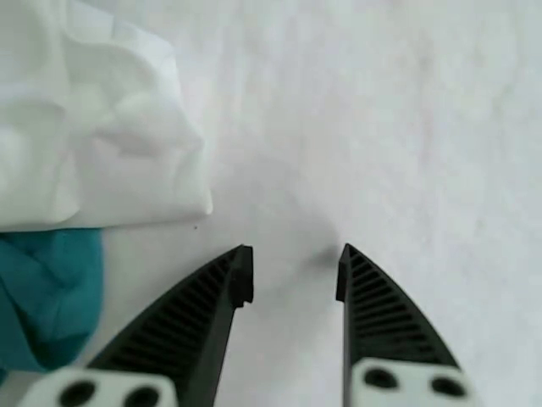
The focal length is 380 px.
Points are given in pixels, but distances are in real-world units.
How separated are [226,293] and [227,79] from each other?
68mm

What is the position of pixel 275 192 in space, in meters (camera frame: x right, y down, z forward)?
(0.002, -0.003, 0.126)

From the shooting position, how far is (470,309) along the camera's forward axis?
4.91 inches

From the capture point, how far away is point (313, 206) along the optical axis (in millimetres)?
126

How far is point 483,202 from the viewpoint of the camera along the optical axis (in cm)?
12.1

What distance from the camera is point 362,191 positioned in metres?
0.124

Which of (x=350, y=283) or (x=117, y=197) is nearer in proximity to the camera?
(x=350, y=283)

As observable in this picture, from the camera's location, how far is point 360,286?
0.103m

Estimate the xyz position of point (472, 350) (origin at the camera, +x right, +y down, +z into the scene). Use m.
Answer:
(0.066, 0.048, 0.126)

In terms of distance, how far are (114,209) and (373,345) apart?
9.3 cm

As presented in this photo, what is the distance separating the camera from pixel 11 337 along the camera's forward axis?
12.8 centimetres

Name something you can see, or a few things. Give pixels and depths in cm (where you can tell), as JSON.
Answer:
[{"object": "teal shirt", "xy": [47, 288], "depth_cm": 13.2}, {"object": "white shirt", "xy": [85, 127]}]

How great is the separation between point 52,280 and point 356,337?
10.6cm

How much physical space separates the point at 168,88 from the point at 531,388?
6.04 inches

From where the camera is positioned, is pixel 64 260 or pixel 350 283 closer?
pixel 350 283

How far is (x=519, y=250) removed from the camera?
0.399 ft

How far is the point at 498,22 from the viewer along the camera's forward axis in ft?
0.379
